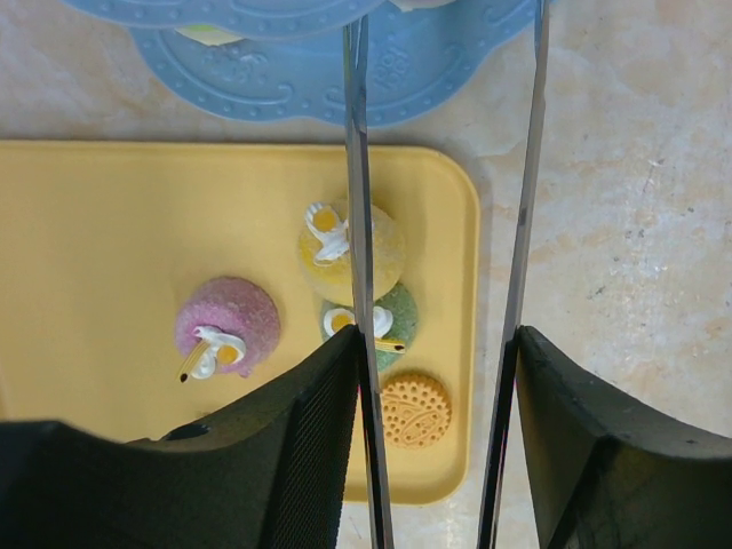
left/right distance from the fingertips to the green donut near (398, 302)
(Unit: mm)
Left: 22 millimetres
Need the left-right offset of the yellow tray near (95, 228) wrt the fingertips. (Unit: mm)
Left: 197 millimetres
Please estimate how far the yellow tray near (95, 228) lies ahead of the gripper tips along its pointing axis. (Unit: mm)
120 millimetres
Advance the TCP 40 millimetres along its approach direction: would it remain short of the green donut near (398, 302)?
Yes
